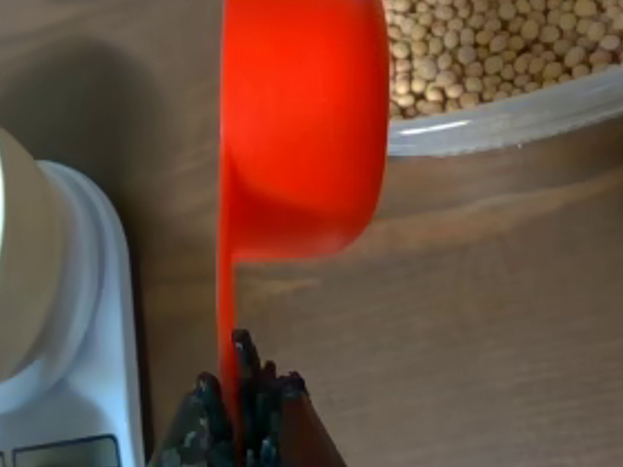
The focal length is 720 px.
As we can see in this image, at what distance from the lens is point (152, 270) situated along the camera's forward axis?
38.1cm

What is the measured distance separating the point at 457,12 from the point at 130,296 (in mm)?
208

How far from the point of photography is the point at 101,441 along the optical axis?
34.4 cm

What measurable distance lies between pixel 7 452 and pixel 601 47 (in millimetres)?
331

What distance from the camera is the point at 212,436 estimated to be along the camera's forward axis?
0.277 ft

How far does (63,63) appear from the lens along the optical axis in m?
0.446

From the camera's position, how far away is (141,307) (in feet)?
1.241

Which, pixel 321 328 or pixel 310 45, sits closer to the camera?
pixel 310 45

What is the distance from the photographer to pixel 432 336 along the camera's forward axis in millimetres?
319

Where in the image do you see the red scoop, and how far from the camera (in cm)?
(301, 103), 9.9 cm

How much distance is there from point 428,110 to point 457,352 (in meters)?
0.103

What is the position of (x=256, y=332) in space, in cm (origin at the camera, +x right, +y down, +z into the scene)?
(-2.7, 4.7, 35.0)

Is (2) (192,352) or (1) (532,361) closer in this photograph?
(1) (532,361)

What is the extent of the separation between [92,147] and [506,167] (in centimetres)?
23.5

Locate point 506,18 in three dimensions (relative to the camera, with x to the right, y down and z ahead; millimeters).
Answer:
(74, -83, 285)

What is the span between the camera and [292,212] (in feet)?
0.339

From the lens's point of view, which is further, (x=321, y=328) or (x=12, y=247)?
(x=321, y=328)

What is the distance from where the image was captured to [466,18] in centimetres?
29.1
